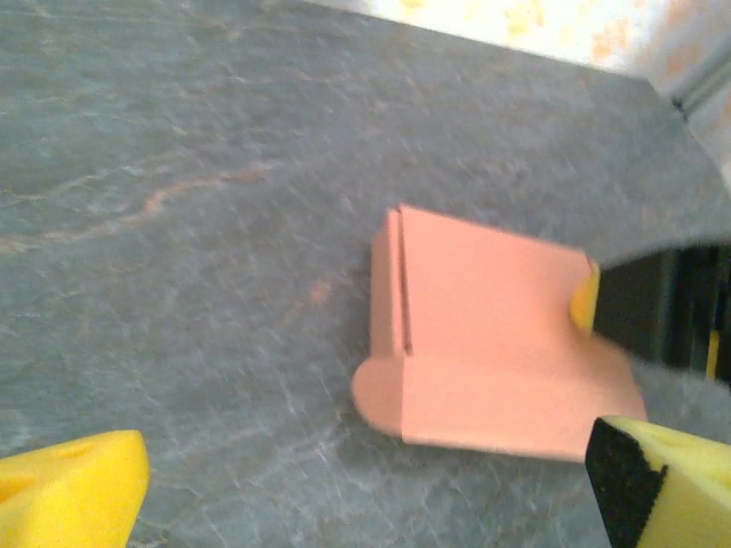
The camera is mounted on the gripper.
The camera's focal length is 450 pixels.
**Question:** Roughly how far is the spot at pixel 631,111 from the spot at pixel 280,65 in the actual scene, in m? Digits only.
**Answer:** 0.458

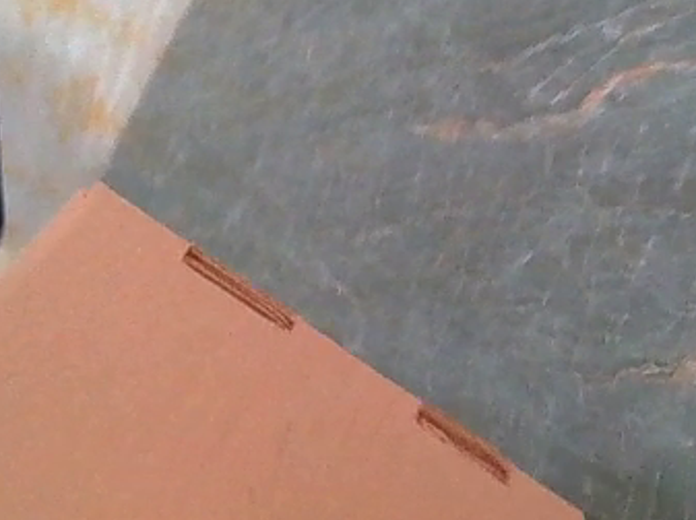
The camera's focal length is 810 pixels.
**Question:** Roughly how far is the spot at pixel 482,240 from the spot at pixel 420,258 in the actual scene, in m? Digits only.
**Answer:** 0.033

